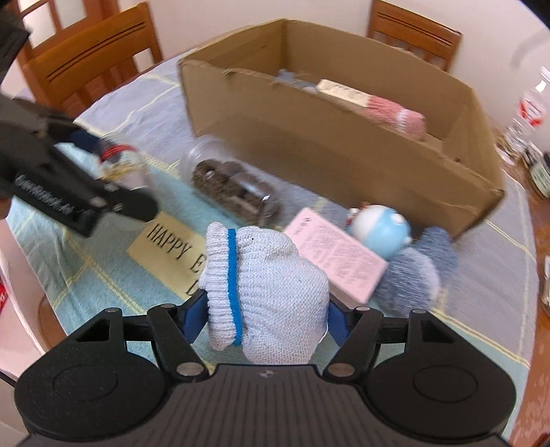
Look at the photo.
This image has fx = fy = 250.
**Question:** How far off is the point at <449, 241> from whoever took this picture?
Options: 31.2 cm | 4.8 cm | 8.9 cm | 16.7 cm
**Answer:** 16.7 cm

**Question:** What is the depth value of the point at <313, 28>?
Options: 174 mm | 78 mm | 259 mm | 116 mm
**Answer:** 259 mm

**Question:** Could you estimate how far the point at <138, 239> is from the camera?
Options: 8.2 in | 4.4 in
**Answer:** 8.2 in

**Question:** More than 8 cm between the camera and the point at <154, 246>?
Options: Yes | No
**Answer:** Yes

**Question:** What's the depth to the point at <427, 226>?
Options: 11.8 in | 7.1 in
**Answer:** 7.1 in

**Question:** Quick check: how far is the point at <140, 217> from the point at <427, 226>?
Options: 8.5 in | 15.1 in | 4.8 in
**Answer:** 8.5 in

